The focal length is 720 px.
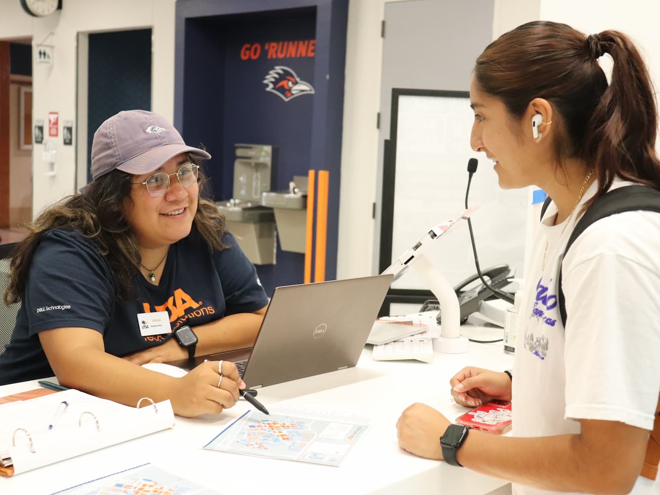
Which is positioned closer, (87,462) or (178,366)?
(87,462)

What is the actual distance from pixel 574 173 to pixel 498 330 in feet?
4.52

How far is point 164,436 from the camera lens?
1.40 meters

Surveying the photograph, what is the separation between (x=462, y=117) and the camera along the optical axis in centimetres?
383

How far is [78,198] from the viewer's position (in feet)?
6.51

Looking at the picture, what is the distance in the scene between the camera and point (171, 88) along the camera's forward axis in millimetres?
6131

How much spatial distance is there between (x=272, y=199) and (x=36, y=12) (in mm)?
3321

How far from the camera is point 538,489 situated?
1.23 m

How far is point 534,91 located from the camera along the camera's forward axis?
119 cm

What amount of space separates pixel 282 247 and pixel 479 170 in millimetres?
2061

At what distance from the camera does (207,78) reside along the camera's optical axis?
6.03 m

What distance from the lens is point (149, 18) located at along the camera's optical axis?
20.4 ft

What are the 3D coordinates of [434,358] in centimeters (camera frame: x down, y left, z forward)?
(32, -31, 210)

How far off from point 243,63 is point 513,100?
5066 millimetres

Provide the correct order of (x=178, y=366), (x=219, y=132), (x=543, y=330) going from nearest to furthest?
(x=543, y=330), (x=178, y=366), (x=219, y=132)

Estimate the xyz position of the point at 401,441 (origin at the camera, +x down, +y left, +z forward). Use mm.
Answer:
(371, -137, 1367)

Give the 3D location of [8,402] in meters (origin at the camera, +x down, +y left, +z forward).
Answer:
(0.32, 0.67, 1.51)

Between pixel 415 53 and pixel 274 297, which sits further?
pixel 415 53

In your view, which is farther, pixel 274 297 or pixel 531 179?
pixel 274 297

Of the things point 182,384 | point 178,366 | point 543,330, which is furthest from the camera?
point 178,366

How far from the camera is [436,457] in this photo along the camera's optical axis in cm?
132

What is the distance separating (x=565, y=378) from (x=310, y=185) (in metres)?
4.04

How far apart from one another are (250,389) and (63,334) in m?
0.45
